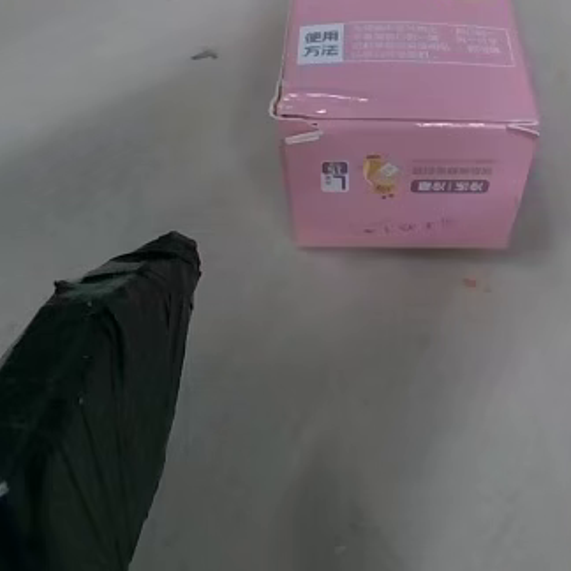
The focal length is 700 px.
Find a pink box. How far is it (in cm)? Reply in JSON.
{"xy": [404, 106], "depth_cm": 14.2}
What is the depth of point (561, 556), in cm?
12.7
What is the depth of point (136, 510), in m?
0.07
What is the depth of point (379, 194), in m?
0.16
